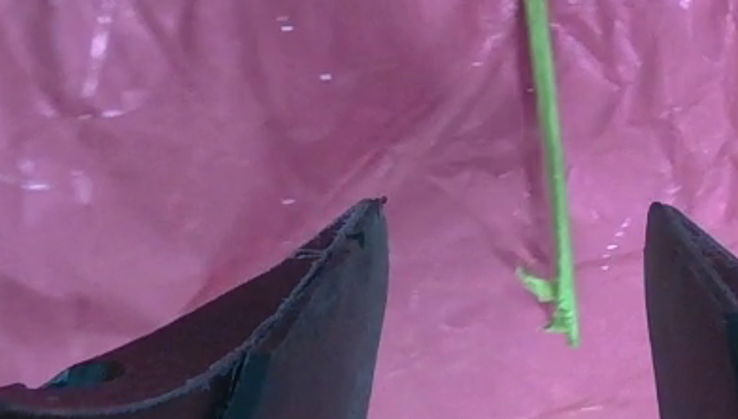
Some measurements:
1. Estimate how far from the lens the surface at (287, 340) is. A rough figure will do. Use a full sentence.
Looking through the camera, the surface at (287, 340) is about 3 in away.
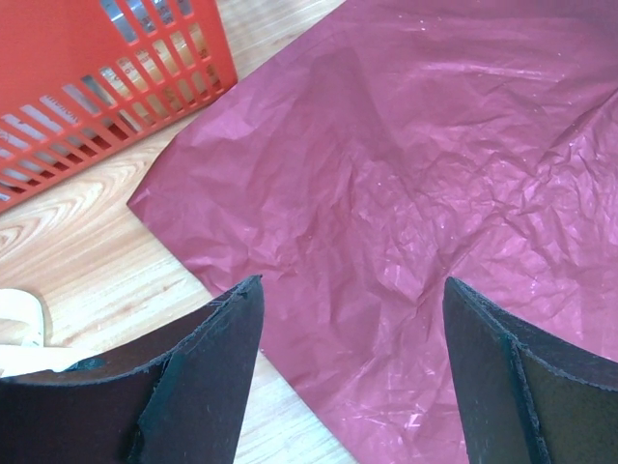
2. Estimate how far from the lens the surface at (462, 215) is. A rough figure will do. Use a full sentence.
Looking through the camera, the surface at (462, 215) is about 14 in away.
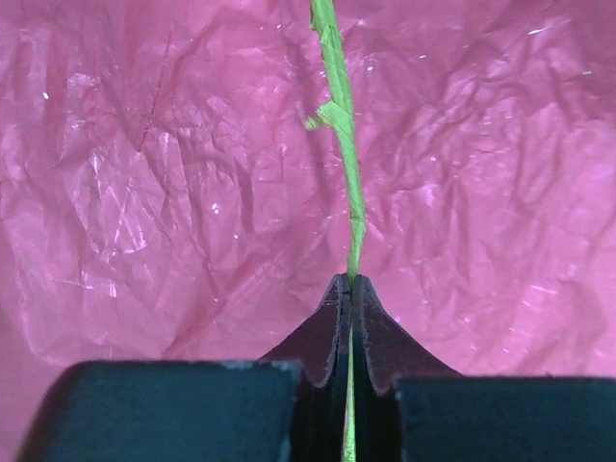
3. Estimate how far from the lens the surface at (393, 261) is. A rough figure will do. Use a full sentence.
Looking through the camera, the surface at (393, 261) is about 7 in away.
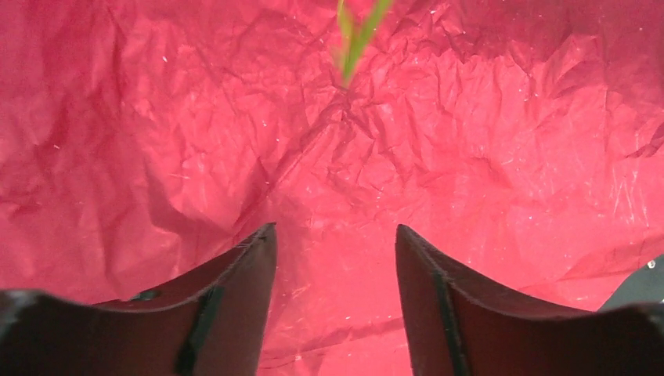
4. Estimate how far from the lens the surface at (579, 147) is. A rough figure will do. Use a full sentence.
Looking through the camera, the surface at (579, 147) is about 11 in away.
